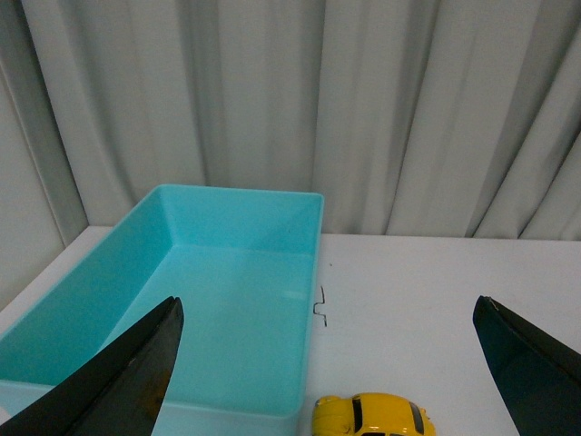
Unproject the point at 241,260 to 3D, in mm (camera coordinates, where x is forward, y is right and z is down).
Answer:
(536, -71, 55)

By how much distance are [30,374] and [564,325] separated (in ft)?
1.890

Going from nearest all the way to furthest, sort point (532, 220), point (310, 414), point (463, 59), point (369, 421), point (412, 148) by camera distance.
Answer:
point (369, 421) → point (310, 414) → point (463, 59) → point (412, 148) → point (532, 220)

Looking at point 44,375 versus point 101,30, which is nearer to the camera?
point 44,375

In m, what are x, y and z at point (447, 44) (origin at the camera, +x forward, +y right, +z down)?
(0.425, 0.185, -0.211)

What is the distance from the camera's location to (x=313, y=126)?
1.663ft

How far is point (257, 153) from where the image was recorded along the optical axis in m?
0.523

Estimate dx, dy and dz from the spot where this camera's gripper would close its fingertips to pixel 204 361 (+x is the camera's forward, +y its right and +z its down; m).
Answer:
(0.286, -0.101, 0.126)

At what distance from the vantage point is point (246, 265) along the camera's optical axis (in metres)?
0.526

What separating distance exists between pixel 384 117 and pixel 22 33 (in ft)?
1.548

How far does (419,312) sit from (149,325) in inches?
16.99

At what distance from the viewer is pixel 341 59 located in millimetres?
444

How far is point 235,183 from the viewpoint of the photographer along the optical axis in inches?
21.82

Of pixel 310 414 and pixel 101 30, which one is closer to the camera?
pixel 310 414

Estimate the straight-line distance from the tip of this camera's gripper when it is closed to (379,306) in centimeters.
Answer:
38.8

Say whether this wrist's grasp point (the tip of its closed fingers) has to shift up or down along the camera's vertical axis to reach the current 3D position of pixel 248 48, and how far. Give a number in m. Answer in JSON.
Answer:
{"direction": "up", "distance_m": 0.236}

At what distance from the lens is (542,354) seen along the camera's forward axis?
0.076 m

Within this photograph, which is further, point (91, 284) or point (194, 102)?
point (194, 102)

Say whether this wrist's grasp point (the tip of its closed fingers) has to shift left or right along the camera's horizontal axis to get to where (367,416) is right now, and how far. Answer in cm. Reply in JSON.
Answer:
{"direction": "right", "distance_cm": 5.5}

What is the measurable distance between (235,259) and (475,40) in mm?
417

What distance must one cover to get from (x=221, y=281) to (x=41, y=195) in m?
0.283

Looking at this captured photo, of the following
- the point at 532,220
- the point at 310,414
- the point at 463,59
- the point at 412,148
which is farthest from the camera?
the point at 532,220

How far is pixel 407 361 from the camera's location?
1.294ft

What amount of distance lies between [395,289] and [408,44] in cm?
31.6

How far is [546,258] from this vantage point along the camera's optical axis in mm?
556

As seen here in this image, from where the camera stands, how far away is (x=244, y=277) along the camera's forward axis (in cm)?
50.5

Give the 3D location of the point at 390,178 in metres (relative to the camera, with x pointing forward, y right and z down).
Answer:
(0.546, 0.152, -0.067)
